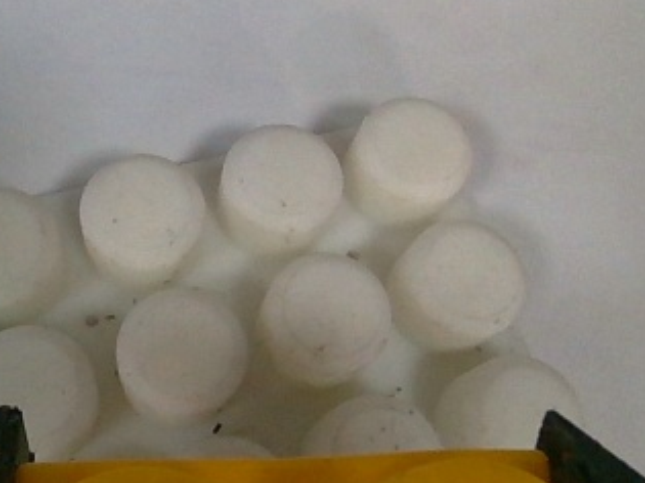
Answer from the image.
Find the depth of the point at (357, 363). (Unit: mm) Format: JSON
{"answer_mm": 168}
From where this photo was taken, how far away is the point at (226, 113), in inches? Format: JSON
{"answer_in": 8.5}
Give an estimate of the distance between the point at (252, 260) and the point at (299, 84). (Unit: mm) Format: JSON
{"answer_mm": 65}
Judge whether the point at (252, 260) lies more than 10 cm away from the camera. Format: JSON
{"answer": true}
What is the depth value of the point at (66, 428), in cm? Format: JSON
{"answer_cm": 14.6}
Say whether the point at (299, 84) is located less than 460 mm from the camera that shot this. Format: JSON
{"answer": true}
